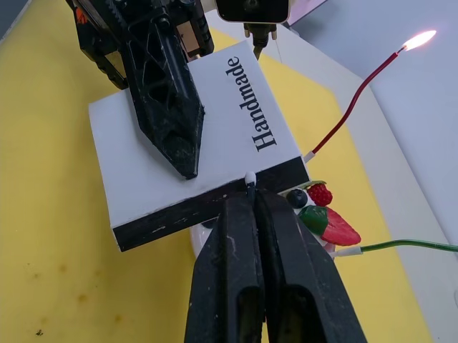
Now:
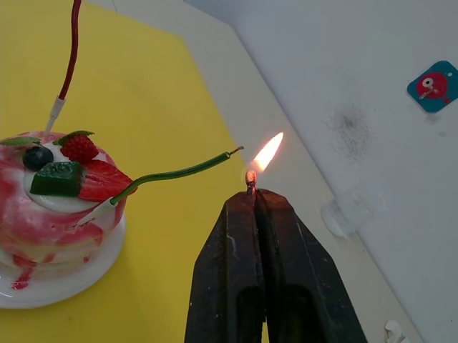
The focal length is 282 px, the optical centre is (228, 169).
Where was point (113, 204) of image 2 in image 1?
[362, 252]
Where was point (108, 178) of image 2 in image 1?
[338, 225]
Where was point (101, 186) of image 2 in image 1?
[336, 231]
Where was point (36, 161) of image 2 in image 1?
[296, 200]
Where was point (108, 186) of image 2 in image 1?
[340, 232]
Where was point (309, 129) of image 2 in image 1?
[443, 199]
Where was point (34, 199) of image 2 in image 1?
hidden
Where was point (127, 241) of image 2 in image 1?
hidden
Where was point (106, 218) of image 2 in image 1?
hidden
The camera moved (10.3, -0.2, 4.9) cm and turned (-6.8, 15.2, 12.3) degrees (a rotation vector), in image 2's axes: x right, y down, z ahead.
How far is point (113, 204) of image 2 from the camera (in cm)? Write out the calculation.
In image 1: (362, 252)
Lens distortion: small
Corrected for the turn = (362, 252) rotated by (6.8, -15.2, -12.3) degrees = (287, 192)
Shift in x = 287 - 113 = 174 px
Pixels from centre = 287 - 228 = 59 px
Depth = (focal length * move right - pixels from centre * move ahead) / shift = (282 * 10.3 - 59 * 4.9) / 174 = (2904.6 - 289.1) / 174 = 2615.5 / 174 = 15.0 cm
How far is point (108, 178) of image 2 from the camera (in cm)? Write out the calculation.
In image 1: (338, 225)
Lens distortion: small
Corrected for the turn = (338, 225) rotated by (6.8, -15.2, -12.3) degrees = (263, 173)
Shift in x = 263 - 108 = 155 px
Pixels from centre = 263 - 228 = 35 px
Depth = (focal length * move right - pixels from centre * move ahead) / shift = (282 * 10.3 - 35 * 4.9) / 155 = (2904.6 - 171.5) / 155 = 2733.1 / 155 = 17.6 cm
